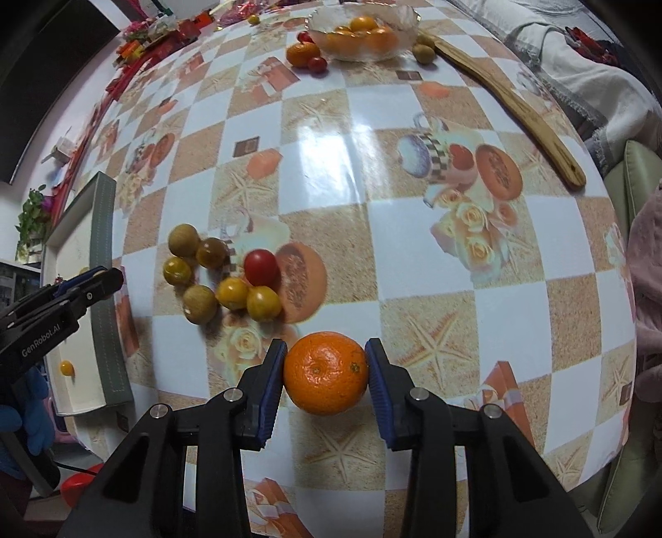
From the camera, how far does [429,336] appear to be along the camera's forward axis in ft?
0.467

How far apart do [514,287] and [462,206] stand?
0.215 ft

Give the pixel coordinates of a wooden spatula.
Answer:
(521, 111)

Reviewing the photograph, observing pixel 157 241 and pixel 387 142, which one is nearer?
pixel 387 142

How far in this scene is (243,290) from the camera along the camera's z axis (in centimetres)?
15.6

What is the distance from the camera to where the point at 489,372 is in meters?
0.129

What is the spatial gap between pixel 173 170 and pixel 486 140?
0.298m

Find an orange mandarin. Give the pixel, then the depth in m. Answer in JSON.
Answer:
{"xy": [325, 372], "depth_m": 0.093}

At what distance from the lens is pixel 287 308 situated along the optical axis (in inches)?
6.44

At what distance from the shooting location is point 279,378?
0.095m

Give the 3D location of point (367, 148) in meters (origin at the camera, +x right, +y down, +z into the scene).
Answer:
(0.032, -0.101, 0.172)

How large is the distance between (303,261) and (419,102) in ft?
0.575

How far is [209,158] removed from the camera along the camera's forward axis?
0.205m

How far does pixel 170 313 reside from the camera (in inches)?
7.23

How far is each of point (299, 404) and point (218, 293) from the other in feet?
0.313

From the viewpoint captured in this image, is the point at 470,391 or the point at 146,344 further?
the point at 146,344

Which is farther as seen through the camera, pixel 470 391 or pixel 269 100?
pixel 269 100

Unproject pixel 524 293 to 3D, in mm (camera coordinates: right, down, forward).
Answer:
(134, 7, 132)

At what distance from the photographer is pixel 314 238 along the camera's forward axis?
16.8 centimetres
